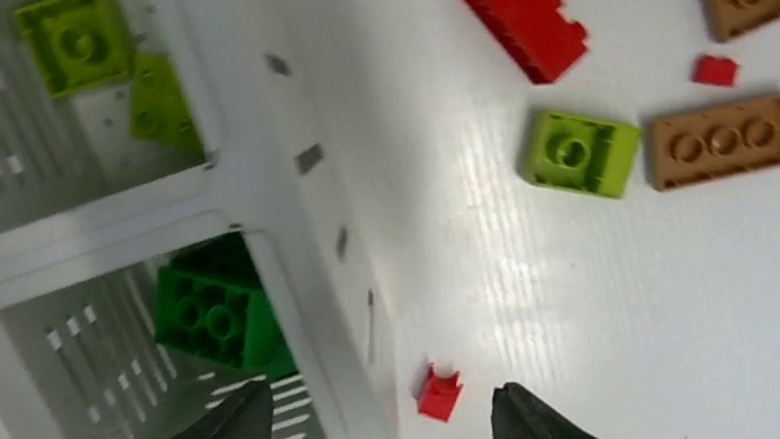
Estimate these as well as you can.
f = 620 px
* **the lime brick @ (577, 153) width (real):** 3 centimetres.
* **max dimension of the lime brick @ (577, 153):** 5 centimetres.
* **nearer item, the green brick @ (74, 33) vs the lime brick @ (577, 153):** The green brick.
